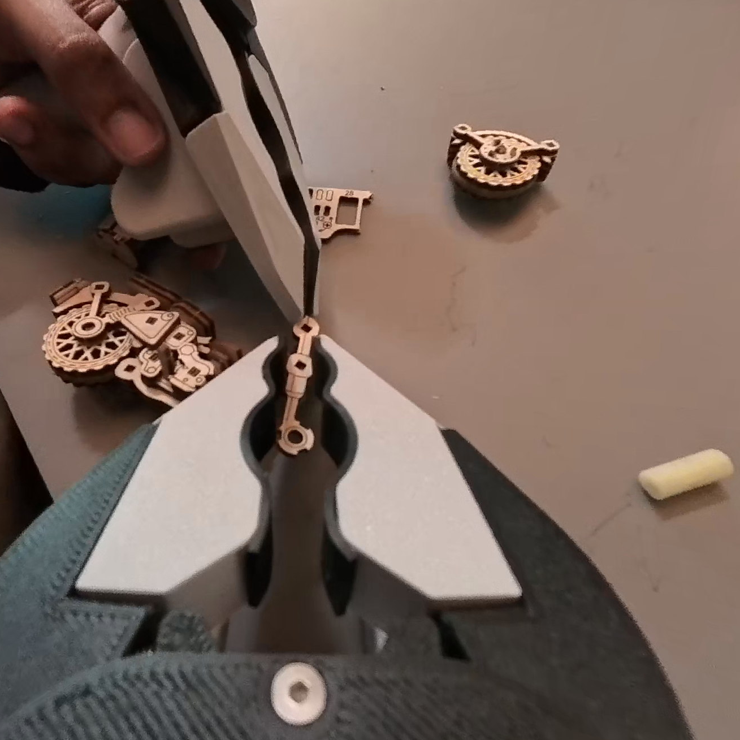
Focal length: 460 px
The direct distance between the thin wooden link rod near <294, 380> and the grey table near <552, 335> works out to 11.1 cm.
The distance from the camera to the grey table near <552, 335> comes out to 19.1 cm.
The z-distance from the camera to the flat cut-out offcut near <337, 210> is 20.7 cm.
